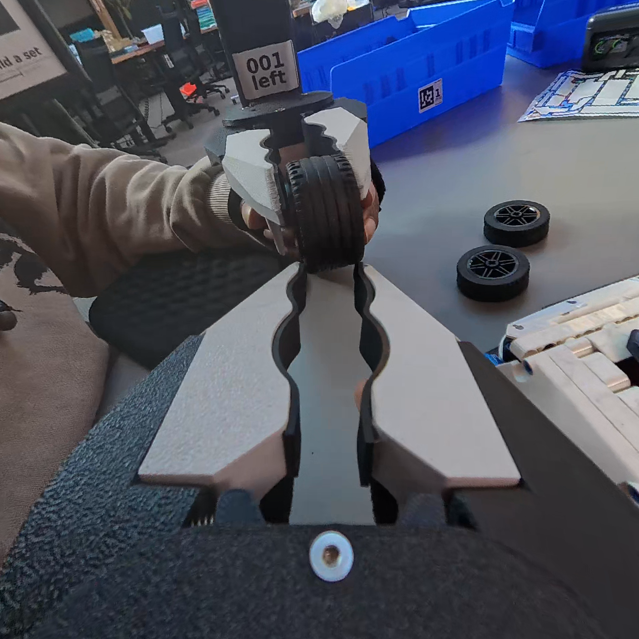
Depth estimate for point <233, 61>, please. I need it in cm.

22.5

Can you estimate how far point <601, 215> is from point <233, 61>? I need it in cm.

27.2

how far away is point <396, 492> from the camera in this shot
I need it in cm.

7.6

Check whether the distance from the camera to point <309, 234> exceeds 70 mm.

yes

